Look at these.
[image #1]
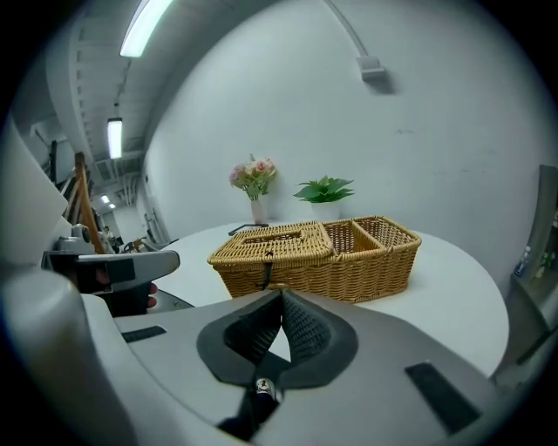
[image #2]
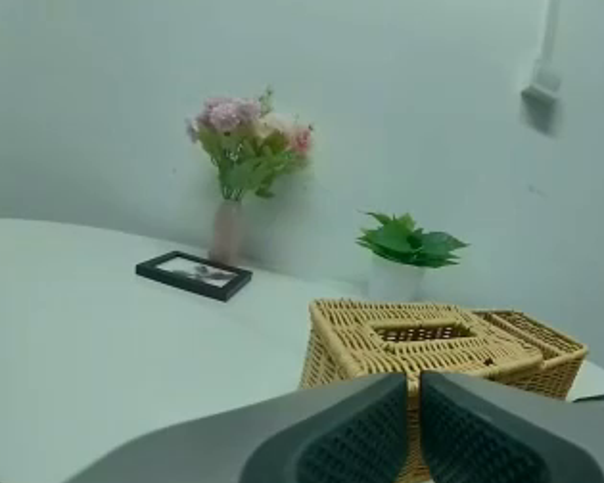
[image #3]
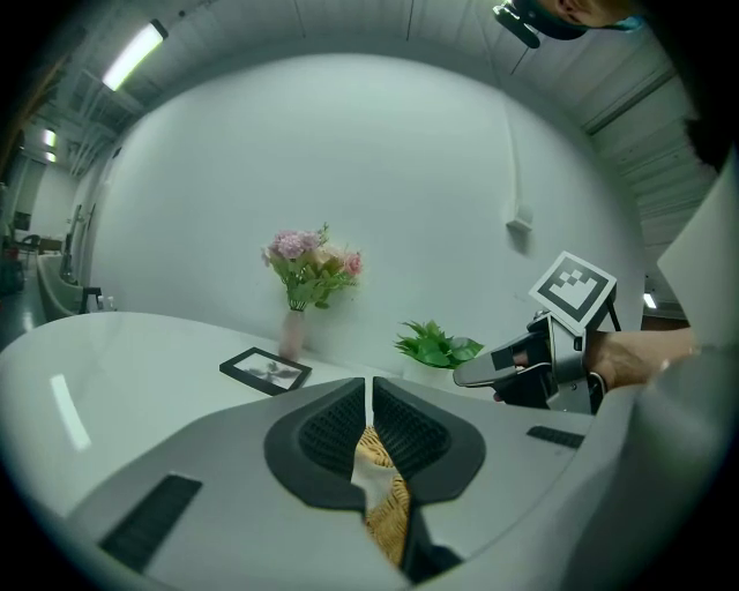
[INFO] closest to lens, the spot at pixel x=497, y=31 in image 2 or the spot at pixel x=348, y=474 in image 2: spot at pixel x=348, y=474 in image 2
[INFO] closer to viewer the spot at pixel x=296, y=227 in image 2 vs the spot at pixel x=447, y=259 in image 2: spot at pixel x=447, y=259 in image 2
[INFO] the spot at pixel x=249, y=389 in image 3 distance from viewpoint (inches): 10
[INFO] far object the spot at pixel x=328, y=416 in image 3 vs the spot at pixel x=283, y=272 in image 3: spot at pixel x=283, y=272 in image 3
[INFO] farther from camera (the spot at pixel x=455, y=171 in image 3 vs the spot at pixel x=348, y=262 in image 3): spot at pixel x=455, y=171 in image 3
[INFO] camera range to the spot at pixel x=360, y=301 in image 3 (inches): 19
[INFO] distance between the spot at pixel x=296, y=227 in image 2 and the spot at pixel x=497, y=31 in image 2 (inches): 28
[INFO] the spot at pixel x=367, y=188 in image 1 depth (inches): 18
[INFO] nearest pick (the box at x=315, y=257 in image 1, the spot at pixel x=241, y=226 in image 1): box at x=315, y=257 in image 1
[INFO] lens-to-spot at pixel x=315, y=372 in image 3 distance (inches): 16
